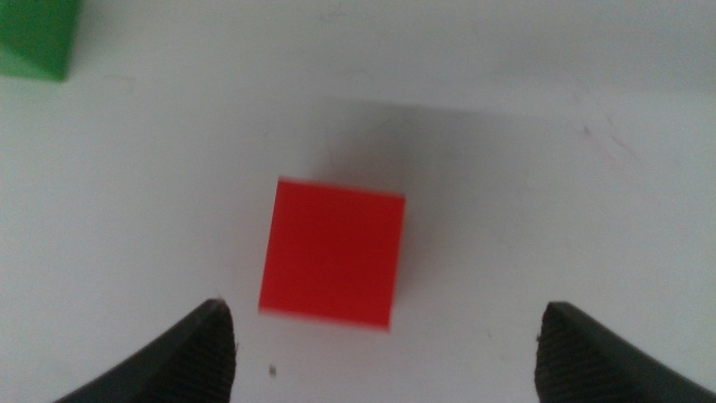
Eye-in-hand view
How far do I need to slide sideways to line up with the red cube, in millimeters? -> I'd say 16 millimeters to the left.
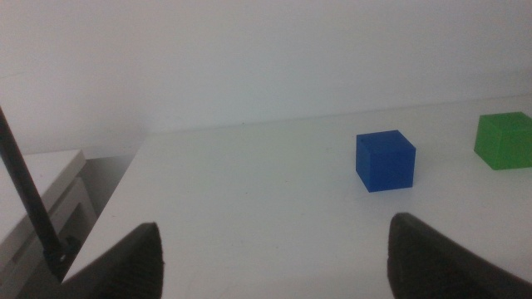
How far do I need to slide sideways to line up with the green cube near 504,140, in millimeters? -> I'd say 272 millimeters to the right.
